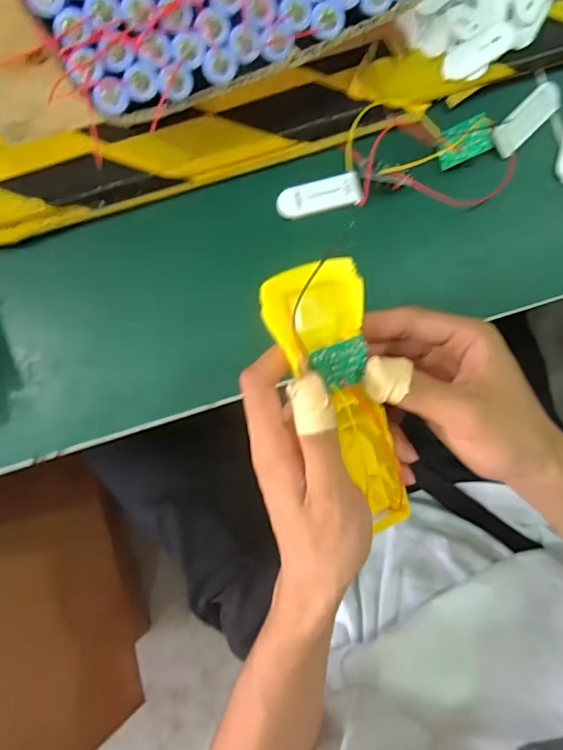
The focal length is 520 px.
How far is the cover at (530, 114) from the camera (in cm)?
36.4
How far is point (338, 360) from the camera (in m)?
0.266
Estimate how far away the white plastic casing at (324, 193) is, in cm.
36.3
